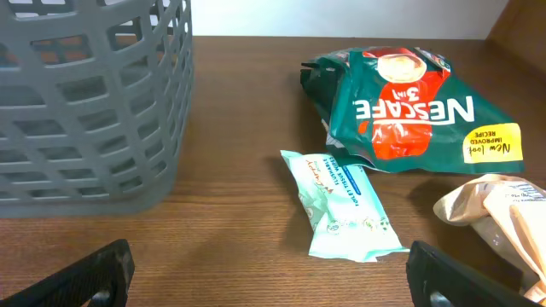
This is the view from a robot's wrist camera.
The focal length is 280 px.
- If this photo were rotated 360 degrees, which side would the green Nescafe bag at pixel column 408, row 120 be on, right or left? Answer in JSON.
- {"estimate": "right"}
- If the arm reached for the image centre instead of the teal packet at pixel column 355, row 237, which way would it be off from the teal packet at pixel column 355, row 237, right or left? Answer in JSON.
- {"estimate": "left"}
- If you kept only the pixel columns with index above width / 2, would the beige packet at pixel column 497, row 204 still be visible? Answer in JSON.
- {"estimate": "yes"}
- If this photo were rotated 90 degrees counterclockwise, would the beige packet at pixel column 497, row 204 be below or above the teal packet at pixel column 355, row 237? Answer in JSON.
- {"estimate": "above"}
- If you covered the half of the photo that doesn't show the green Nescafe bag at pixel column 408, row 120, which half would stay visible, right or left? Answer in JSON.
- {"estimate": "right"}
